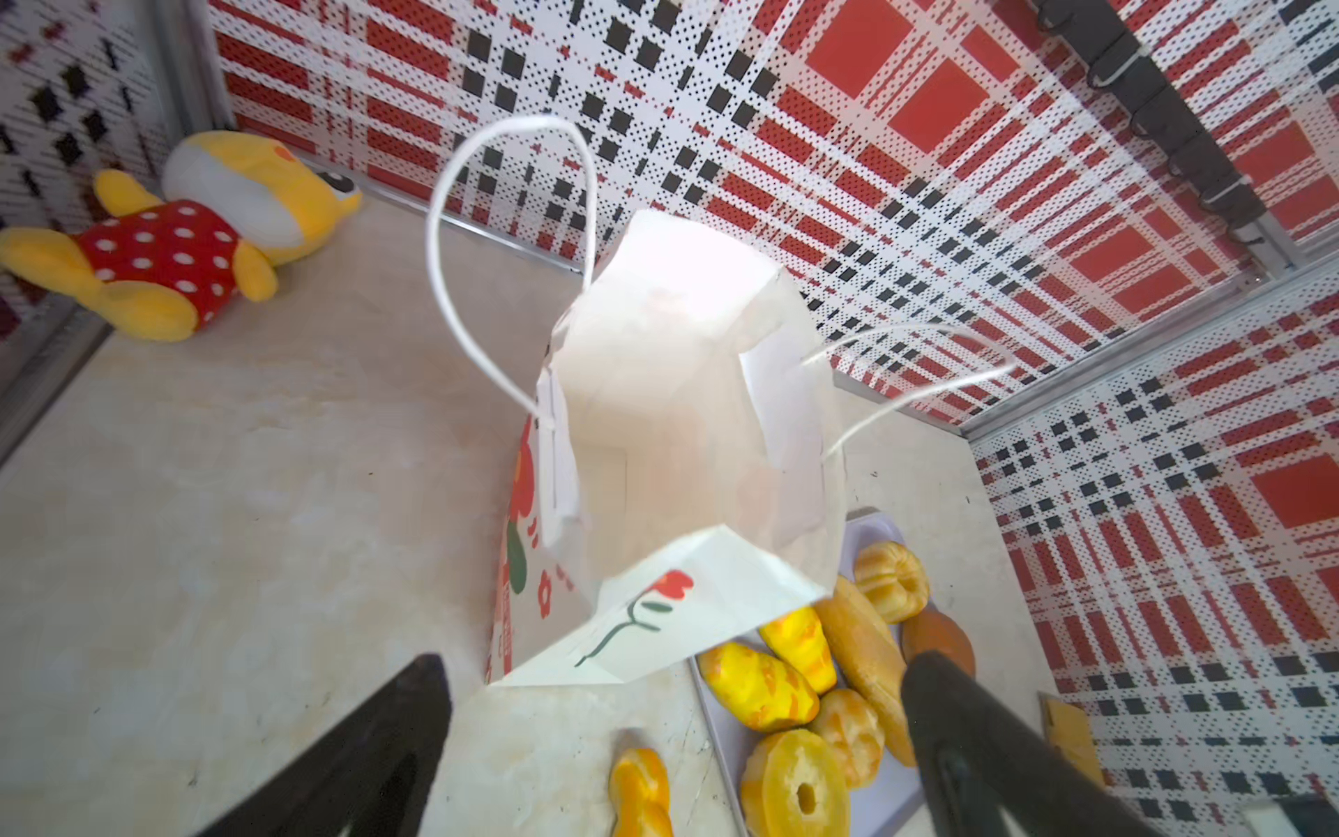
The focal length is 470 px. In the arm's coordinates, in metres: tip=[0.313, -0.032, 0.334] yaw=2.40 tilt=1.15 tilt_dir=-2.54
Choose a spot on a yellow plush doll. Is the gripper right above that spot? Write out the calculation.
Yellow plush doll: at (155, 268)
Going straight down, the gripper lands at: (459, 757)
Error right in the image ≈ -0.264 m
Error up in the image ≈ 0.247 m
Image right, in the arm's axes = (cos(yaw), sin(yaw)) = (cos(2.40), sin(2.40)) = (-0.737, 0.675)
Image up, in the arm's axes = (-sin(yaw), cos(yaw)) = (-0.675, -0.737)
Move = error right × image right + error up × image up = -0.264 × (-0.737, 0.675) + 0.247 × (-0.675, -0.737) = (0.028, -0.360) m
New position = tip + move = (0.313, -0.032) + (0.028, -0.360) = (0.341, -0.392) m
Distance to move = √(0.028² + (-0.360)²) = 0.361 m
Lined up (within 0.02 m)? 0.361 ≥ 0.02, so no
